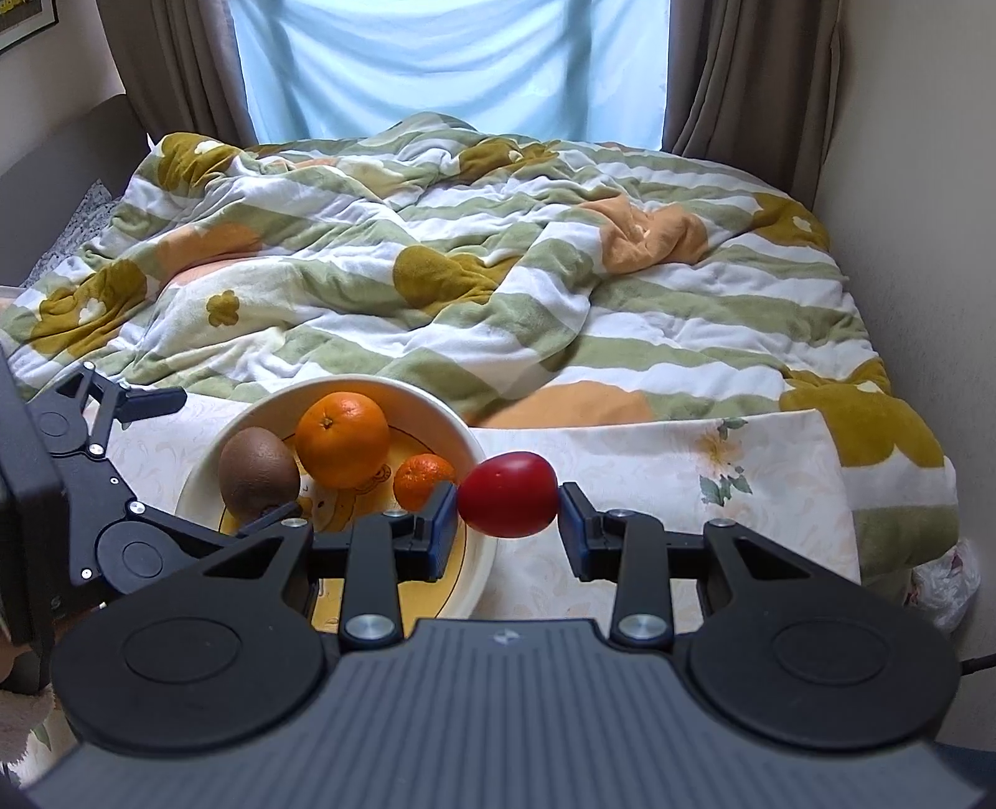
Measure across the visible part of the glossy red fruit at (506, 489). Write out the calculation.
True size ≈ 2.6 cm
Edge pixels: (503, 454), (511, 538)
Size in the image = sqrt((511 - 503)^2 + (538 - 454)^2) = 84 px
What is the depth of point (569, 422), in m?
0.46
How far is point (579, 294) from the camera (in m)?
0.64
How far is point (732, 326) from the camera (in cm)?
60.7
